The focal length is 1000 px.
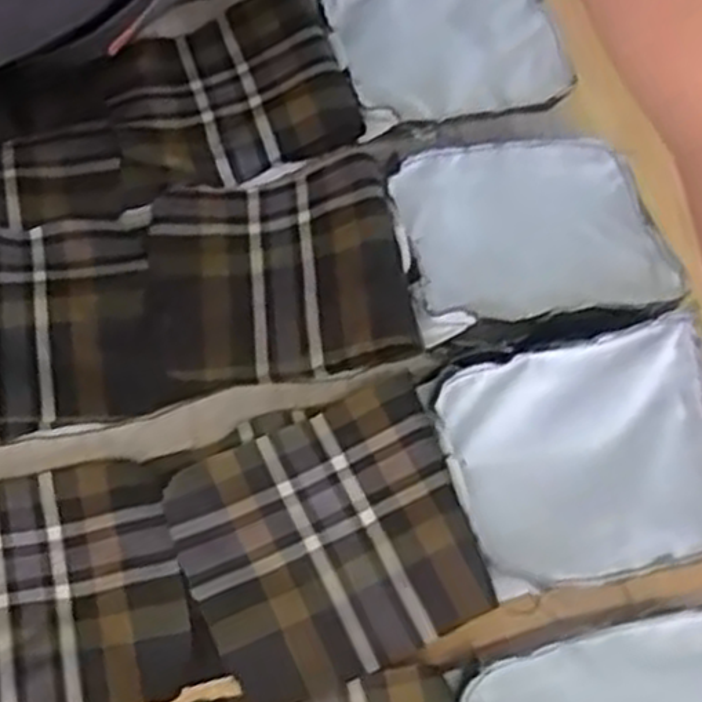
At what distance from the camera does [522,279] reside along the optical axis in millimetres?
511

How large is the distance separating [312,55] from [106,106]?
0.408 ft

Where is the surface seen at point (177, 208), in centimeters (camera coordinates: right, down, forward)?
(-9.5, -7.6, 54.2)

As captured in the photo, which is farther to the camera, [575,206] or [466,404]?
[575,206]

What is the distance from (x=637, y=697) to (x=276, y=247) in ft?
0.903

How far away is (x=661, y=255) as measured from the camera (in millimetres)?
532

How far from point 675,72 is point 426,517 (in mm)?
212

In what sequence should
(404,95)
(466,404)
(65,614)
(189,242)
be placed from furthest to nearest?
(404,95) > (189,242) > (466,404) > (65,614)

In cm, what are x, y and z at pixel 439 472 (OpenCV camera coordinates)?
(3.8, 5.5, 45.4)

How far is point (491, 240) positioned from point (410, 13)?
0.169 m

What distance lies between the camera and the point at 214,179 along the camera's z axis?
0.546 m

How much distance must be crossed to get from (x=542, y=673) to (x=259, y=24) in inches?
15.66

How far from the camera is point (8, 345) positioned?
481mm

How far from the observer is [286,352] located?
19.65 inches

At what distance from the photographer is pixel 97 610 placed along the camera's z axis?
1.396 ft

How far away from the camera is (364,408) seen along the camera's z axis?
1.528 ft

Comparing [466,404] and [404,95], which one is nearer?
[466,404]

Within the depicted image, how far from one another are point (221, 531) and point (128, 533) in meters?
0.042

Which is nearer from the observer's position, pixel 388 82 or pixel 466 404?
pixel 466 404

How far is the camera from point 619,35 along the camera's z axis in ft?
1.004

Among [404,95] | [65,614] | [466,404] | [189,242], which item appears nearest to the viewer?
[65,614]

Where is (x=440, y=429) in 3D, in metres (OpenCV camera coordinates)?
(0.040, 0.037, 0.471)

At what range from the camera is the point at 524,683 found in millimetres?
420
